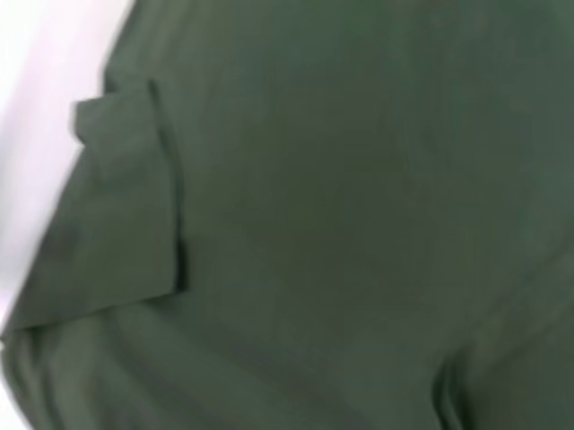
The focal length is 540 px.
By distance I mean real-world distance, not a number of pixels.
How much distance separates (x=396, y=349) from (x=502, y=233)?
84 millimetres

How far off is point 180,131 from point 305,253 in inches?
6.09

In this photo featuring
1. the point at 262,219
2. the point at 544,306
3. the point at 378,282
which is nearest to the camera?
the point at 544,306

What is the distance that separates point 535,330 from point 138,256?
280 millimetres

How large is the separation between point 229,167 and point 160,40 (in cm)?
14.7

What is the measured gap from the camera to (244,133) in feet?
1.287

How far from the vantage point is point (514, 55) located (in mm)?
295

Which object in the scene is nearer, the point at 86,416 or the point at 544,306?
the point at 544,306

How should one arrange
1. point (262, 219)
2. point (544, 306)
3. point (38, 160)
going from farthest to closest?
1. point (38, 160)
2. point (262, 219)
3. point (544, 306)

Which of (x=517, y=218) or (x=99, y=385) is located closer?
(x=517, y=218)

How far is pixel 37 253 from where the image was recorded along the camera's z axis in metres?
0.476

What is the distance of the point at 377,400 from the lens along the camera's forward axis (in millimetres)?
297

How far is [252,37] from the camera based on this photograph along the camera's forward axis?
0.409 meters

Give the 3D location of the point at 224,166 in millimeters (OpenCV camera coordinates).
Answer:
(-49, -37, 395)

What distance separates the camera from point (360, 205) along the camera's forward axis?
33.0 centimetres

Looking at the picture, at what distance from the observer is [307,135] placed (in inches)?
14.30

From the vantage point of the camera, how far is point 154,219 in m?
0.417

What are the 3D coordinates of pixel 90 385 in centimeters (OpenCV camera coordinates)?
(-15.0, 12.6, 40.8)

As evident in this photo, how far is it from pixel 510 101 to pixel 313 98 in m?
0.128

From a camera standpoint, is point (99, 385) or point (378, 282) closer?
point (378, 282)

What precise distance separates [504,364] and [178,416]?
0.211m

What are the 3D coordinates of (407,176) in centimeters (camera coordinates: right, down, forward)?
(6.8, -2.4, 31.8)

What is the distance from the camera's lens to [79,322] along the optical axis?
17.03 inches
